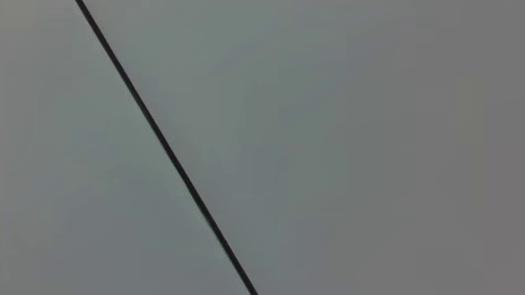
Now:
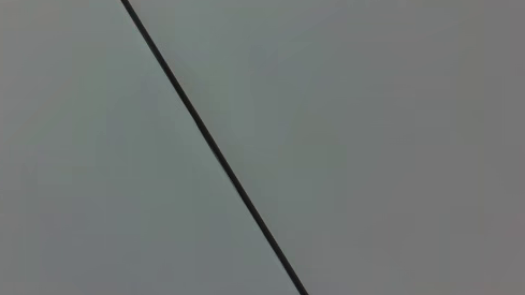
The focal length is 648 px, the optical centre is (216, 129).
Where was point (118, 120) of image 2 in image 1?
[109, 182]
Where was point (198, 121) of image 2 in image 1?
[188, 184]
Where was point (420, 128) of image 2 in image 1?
[408, 193]
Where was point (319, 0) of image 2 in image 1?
[308, 66]
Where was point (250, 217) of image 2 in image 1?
[240, 281]
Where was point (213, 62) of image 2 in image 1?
[203, 126]
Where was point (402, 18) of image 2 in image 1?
[389, 85]
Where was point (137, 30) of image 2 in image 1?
[129, 93]
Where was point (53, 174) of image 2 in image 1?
[42, 236]
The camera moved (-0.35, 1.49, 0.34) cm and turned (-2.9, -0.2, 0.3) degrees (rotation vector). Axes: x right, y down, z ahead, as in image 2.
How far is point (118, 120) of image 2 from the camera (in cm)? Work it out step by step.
Same point in image 1: (109, 182)
Lens distortion: small
With the camera's turn undone = (109, 182) rotated by (2.9, 0.2, -0.3) degrees = (112, 150)
Parallax in y = 150 - 120 = 30 px
Pixels from centre = 150 - 129 = 21 px
Depth = (focal length · move down - pixels from centre · move ahead) / parallax = (648 · 1.49 - 21 · 0.34) / 30 = (965.52 - 7.14) / 30 = 958.38 / 30 = 31.9 cm
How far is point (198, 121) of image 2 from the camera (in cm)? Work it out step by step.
Same point in image 1: (188, 184)
Lens distortion: small
With the camera's turn undone = (188, 184) rotated by (2.9, 0.2, -0.3) degrees = (191, 151)
Parallax in y = 151 - 121 = 30 px
Pixels from centre = 151 - 129 = 22 px
Depth = (focal length · move down - pixels from centre · move ahead) / parallax = (648 · 1.49 - 22 · 0.34) / 30 = (965.52 - 7.48) / 30 = 958.04 / 30 = 31.9 cm
